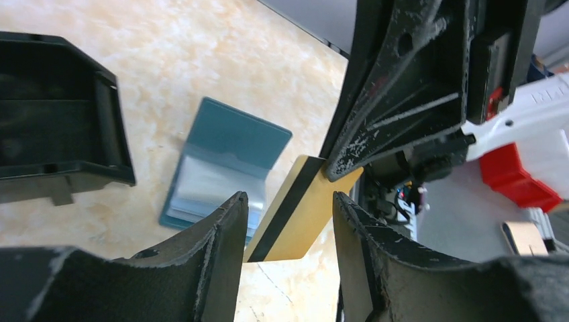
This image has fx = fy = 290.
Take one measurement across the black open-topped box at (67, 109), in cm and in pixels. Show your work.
True size ≈ 13.6 cm
Edge pixels: (67, 41), (67, 203)
Apparent size = 203 − 41 = 162 px
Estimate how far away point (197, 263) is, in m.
0.068
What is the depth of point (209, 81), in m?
0.388
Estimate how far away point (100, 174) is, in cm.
22.2
